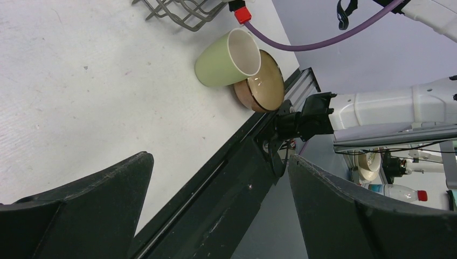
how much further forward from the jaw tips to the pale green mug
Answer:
23.4 centimetres forward.
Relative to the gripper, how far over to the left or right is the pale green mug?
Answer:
Roughly 0.3 centimetres to the right for the pale green mug.
